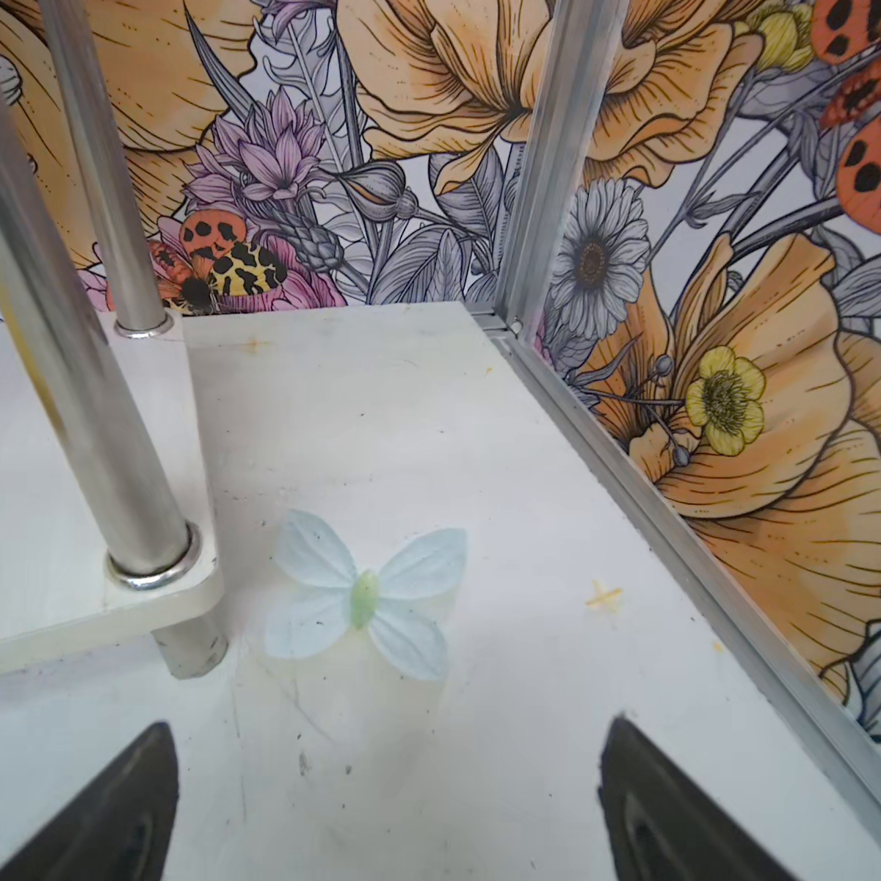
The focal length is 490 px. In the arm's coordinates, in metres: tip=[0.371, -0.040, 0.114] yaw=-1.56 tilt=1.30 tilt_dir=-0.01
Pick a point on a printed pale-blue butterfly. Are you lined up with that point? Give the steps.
Printed pale-blue butterfly: pixel (364, 603)
Going straight down, the gripper lands at: (373, 875)
Offset right in the image ≈ -0.008 m
Offset up in the image ≈ 0.100 m
Image right, in the arm's axes = (cos(yaw), sin(yaw)) = (cos(-1.56), sin(-1.56)) = (0.011, -1.000)
Image up, in the arm's axes = (-sin(yaw), cos(yaw)) = (1.000, 0.011)
Move = offset right * image right + offset up * image up = -0.008 * (0.011, -1.000) + 0.100 * (1.000, 0.011) = (0.100, 0.009) m
New position = tip + move = (0.371, -0.040) + (0.100, 0.009) = (0.471, -0.031) m
Length of the move = sqrt(0.100^2 + 0.009^2) = 0.100 m
Lined up (within 0.02 m)? 0.100 >= 0.02, so no
